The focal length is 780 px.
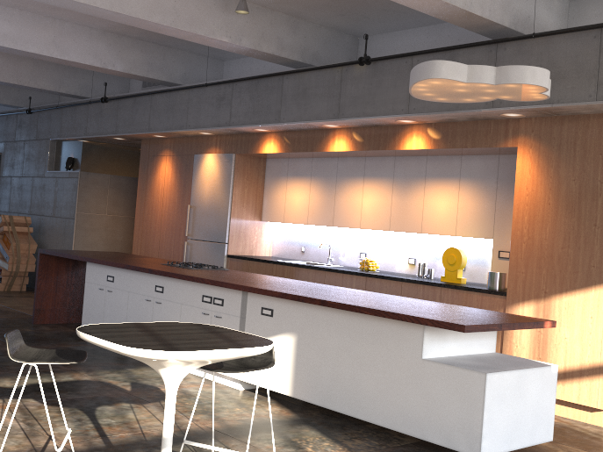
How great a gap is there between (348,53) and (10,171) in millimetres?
8462

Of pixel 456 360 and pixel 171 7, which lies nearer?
pixel 456 360

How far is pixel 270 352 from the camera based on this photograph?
4.52 metres

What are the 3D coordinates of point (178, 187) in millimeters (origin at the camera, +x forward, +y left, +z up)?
(11723, 1851, 583)

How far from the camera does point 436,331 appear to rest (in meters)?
5.55

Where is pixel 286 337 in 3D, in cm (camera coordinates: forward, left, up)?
(653, 12, -93)

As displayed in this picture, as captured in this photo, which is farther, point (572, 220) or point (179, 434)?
point (572, 220)

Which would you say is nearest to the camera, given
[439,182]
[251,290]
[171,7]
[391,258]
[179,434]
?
[179,434]

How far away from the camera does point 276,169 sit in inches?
430

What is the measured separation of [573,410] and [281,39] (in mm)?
5089

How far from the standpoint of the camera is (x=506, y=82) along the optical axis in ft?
18.1

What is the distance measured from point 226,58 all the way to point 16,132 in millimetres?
5658

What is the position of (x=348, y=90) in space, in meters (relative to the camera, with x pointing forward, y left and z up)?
(8.46, -0.51, 1.48)

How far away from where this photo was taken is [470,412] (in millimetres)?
5137

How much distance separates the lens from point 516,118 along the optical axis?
7.43 metres

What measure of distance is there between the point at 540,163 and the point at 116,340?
4.93m

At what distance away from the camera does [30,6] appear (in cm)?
963

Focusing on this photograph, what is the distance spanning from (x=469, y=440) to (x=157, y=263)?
4735mm

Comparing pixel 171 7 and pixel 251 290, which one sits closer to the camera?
pixel 251 290

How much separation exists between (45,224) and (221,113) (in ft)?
17.7

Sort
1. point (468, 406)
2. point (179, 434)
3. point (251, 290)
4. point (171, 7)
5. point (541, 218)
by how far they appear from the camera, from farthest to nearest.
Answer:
1. point (171, 7)
2. point (541, 218)
3. point (251, 290)
4. point (179, 434)
5. point (468, 406)

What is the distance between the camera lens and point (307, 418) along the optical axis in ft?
20.4

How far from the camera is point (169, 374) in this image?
3711 mm
